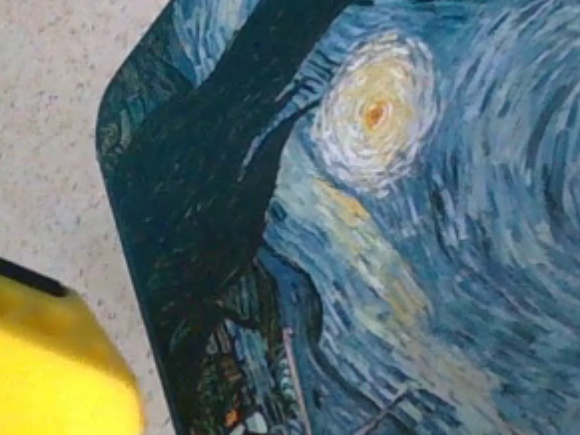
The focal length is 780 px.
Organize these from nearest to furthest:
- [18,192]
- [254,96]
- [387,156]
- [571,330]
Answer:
1. [571,330]
2. [387,156]
3. [254,96]
4. [18,192]

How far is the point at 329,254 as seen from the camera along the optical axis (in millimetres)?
114

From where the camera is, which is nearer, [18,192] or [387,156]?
[387,156]

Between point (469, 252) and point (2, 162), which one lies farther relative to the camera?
point (2, 162)

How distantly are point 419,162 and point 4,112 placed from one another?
0.332m

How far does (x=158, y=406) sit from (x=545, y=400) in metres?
0.191

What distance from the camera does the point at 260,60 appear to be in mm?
135

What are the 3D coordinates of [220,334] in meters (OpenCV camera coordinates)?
(-0.011, 0.019, 0.128)

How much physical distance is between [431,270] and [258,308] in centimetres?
3.3

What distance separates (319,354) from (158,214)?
0.166 feet

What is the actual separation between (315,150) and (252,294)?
25 mm

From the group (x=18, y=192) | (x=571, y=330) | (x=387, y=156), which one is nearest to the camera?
(x=571, y=330)

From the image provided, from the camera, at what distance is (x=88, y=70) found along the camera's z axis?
34.2 centimetres

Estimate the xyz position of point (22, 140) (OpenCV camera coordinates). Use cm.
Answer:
(-12.5, -3.6, 37.3)

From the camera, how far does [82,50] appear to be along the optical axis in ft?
1.145

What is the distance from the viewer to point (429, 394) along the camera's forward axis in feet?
0.317

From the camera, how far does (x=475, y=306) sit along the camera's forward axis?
0.095m

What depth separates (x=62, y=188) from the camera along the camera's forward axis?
0.336m

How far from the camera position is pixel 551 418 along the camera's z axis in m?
0.085

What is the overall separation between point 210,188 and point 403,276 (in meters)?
0.047

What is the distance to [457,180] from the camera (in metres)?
0.101

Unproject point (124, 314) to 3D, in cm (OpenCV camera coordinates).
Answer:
(-5.9, 3.5, 28.3)
